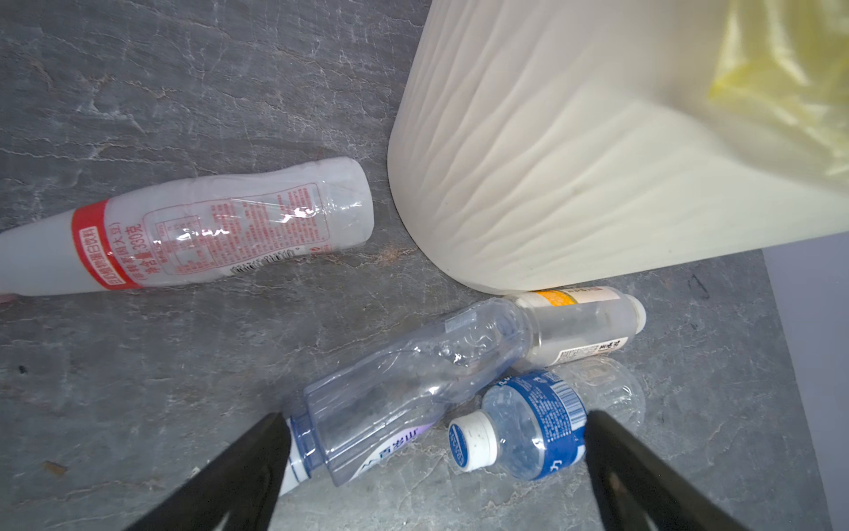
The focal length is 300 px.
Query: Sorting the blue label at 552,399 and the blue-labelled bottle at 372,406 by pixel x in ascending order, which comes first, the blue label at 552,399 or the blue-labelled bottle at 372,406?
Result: the blue-labelled bottle
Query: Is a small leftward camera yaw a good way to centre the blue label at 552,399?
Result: no
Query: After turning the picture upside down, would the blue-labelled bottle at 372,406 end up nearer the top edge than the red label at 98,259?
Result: yes
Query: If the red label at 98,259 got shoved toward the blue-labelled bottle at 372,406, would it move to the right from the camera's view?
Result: yes
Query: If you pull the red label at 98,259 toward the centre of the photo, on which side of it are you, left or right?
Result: right
